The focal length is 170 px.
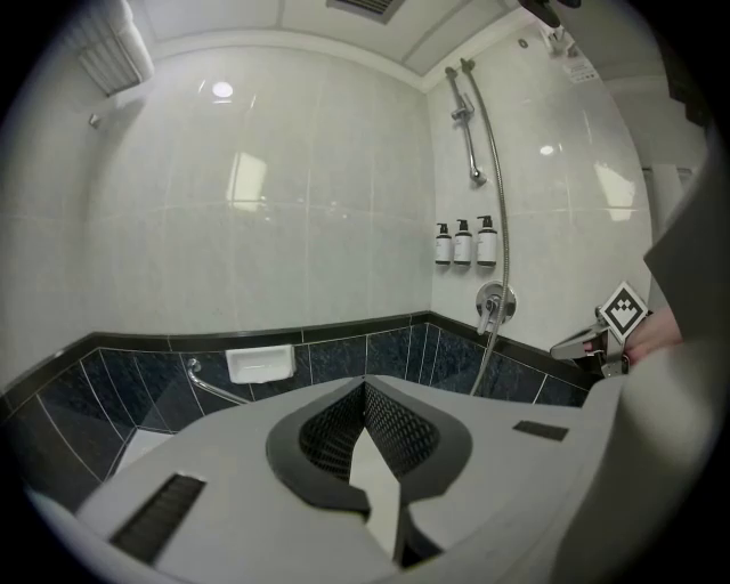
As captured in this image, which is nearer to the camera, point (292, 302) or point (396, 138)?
point (292, 302)

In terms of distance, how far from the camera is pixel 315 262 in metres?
0.55

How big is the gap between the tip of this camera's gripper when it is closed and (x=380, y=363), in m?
0.69

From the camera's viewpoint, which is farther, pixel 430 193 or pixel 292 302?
pixel 430 193

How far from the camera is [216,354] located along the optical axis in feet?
1.48

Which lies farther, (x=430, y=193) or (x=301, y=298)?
(x=430, y=193)

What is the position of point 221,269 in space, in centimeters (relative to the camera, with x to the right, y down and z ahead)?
(-41.7, -5.8, 43.4)

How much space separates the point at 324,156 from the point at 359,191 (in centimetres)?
17.2

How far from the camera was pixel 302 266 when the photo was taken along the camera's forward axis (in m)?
0.54

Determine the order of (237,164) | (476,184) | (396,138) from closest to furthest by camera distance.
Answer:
(237,164) → (476,184) → (396,138)

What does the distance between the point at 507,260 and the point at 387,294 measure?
44.5cm

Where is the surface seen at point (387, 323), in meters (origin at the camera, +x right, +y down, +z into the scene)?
(0.107, 0.143, 0.707)

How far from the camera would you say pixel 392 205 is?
0.64 meters

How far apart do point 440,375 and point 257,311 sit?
0.82 m

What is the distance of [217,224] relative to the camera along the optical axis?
0.41m

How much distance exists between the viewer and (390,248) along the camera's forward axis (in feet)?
2.16

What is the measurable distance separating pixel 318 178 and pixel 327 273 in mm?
321

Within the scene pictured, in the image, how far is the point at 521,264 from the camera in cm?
41.8

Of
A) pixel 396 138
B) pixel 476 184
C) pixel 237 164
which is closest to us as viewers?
pixel 237 164

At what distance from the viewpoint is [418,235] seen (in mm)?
706

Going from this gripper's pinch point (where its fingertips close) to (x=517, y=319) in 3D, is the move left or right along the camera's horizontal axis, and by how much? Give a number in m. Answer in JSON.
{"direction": "right", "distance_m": 0.486}

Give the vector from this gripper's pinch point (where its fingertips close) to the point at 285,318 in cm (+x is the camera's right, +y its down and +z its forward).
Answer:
(-25.7, 4.4, 42.8)

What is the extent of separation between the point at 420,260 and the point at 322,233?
0.43 meters

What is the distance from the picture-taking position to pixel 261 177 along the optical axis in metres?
0.43

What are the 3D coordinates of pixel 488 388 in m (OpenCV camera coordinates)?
(0.476, 0.372, 0.509)

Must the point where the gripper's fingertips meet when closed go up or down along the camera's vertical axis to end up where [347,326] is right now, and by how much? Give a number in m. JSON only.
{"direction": "down", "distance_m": 0.086}

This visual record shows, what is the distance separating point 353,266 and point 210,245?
46.4 centimetres
